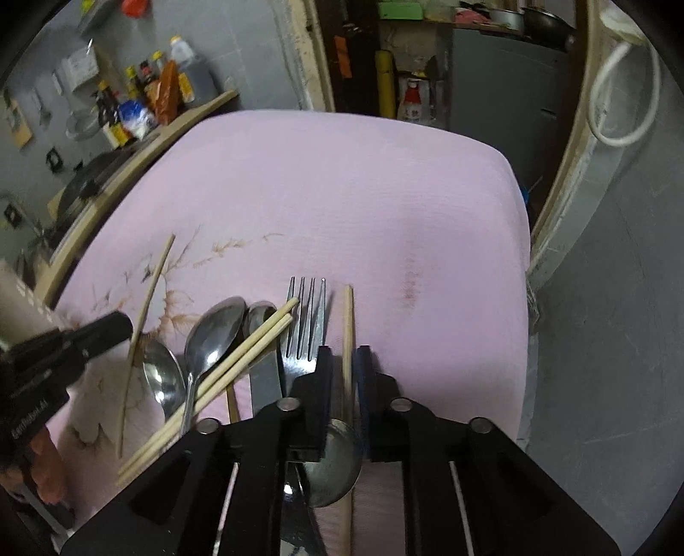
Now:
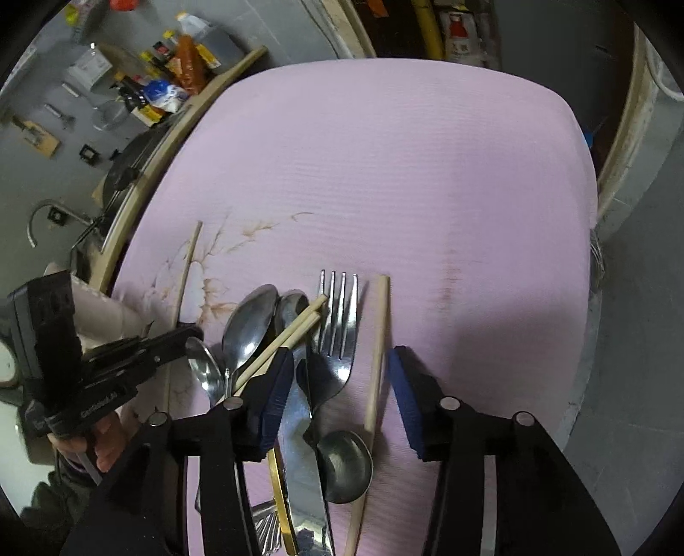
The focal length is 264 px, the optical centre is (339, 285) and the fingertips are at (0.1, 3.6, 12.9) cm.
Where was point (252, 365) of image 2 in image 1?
[214, 372]
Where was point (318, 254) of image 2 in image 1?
[286, 270]
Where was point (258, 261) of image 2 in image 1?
[226, 276]
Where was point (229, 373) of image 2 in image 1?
[192, 380]
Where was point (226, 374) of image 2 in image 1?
[189, 381]
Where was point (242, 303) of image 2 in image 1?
[207, 313]
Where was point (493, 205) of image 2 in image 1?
[442, 234]
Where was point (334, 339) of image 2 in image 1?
[303, 342]
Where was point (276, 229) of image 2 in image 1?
[246, 247]
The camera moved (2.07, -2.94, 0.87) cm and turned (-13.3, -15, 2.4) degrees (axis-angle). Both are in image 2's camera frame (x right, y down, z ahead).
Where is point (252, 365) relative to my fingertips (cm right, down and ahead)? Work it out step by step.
Match in image 1: (214, 372)
Lens distortion: significant, but it mostly cancels in the depth
Without the rotation = (214, 372) rotated by (13.3, 15, -2.4) degrees = (297, 307)
Parallax in y = 307 - 365 = -58 px
Pixels from centre = 307 - 285 = 22 px
Depth = (focal length × move down - pixels from centre × move ahead) / parallax = (264 × (-2.94) - 22 × 0.87) / (-58) = (-776.16 - 19.14) / (-58) = -795.3 / (-58) = 13.7 cm
Right of the camera ≈ -4.9 cm
Down from the camera ≈ 4.5 cm
Offset = (right, down, depth) - fingertips = (-4.9, 4.5, 13.7) - (0.1, 3.6, 12.9) = (-5.0, 0.9, 0.8) cm
Would closing now pinch that exact spot? maybe
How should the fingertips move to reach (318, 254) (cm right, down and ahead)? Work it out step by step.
Match in image 1: (286, 270)
Lens distortion: small
Without the rotation = (286, 270) rotated by (13.3, 15, -2.4) degrees = (354, 208)
Parallax in y = 208 - 254 = -46 px
Pixels from centre = 208 - 285 = -77 px
Depth = (focal length × move down - pixels from centre × move ahead) / parallax = (264 × (-2.94) - (-77) × 0.87) / (-46) = (-776.16 - (-66.99)) / (-46) = -709.17 / (-46) = 15.4 cm
Right of the camera = (x - centre x) × depth / focal length = (318 - 339) × 15.4 / 264 = -1.2 cm
Down from the camera = (y - centre y) × depth / focal length = (254 - 285) × 15.4 / 264 = -1.8 cm
Offset = (right, down, depth) - fingertips = (-1.2, -1.8, 15.4) - (0.1, 3.6, 12.9) = (-1.3, -5.4, 2.5) cm
Would closing now pinch that exact spot? no
